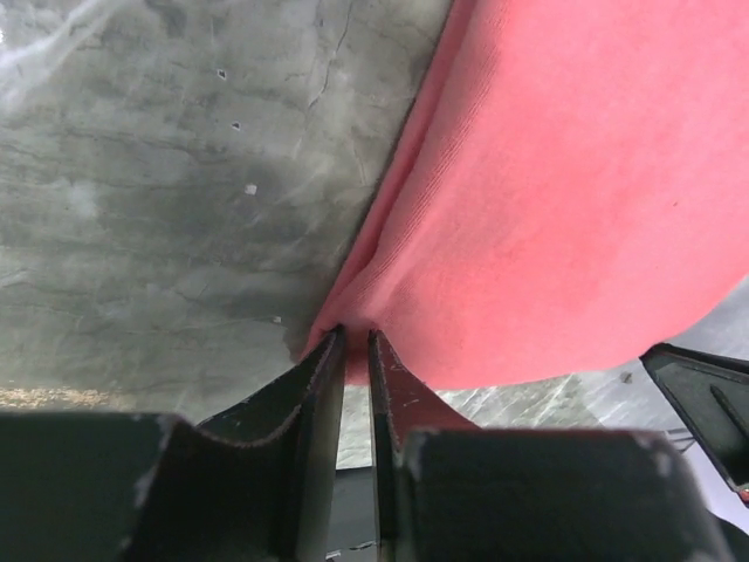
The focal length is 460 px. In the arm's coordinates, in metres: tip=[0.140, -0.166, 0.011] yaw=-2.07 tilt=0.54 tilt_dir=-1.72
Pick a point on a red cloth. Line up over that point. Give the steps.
Red cloth: at (557, 223)
Where the gripper would land: (354, 338)
Error right in the image ≈ 0.076 m
Error up in the image ≈ 0.026 m
Image right, in the arm's axes = (cos(yaw), sin(yaw)) = (cos(-2.07), sin(-2.07)) = (-0.479, -0.878)
Image up, in the arm's axes = (-sin(yaw), cos(yaw)) = (0.878, -0.479)
Move = error right · image right + error up · image up = 0.076 · (-0.479, -0.878) + 0.026 · (0.878, -0.479) = (-0.014, -0.079) m
New position = tip + move = (0.140, -0.166) + (-0.014, -0.079) = (0.126, -0.245) m
Distance to move = √((-0.014)² + (-0.079)²) = 0.080 m
Lined up before the move (within 0.02 m)? 0.080 ≥ 0.02, so no
